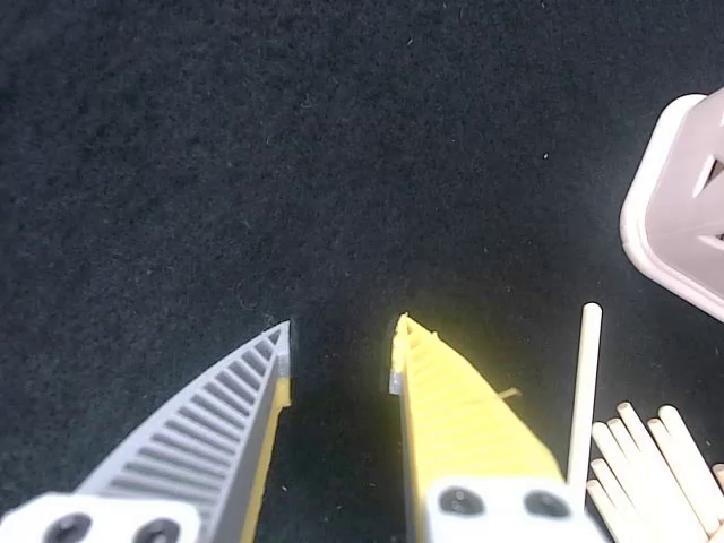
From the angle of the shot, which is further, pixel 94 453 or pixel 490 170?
pixel 490 170

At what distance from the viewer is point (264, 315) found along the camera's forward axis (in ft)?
0.490

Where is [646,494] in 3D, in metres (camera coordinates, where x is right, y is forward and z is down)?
(0.092, 0.159, 0.071)

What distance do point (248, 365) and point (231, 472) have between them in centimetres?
3.1

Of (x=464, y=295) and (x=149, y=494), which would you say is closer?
(x=149, y=494)

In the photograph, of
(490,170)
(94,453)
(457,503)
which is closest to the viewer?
(457,503)

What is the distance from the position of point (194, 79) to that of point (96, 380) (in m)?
0.091

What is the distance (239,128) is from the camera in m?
0.156

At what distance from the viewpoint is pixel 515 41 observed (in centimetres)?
17.6

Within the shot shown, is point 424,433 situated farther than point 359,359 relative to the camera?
No

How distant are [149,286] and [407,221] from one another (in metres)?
0.079

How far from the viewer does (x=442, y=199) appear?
0.538ft

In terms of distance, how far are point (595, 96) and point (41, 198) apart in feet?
0.586

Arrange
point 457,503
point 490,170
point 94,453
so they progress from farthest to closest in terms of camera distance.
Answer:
point 490,170
point 94,453
point 457,503

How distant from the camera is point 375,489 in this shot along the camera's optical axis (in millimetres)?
148

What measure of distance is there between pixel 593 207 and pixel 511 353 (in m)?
0.057

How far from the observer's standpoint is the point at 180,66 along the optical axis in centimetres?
15.5

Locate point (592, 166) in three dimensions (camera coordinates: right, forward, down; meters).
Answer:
(0.082, 0.175, -0.033)

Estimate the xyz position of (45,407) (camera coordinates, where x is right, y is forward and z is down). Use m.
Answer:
(-0.081, 0.137, 0.038)

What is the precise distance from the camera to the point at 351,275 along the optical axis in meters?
0.156

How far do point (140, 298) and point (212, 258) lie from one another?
22 millimetres

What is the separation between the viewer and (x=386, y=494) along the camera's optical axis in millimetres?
149

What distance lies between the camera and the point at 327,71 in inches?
6.42
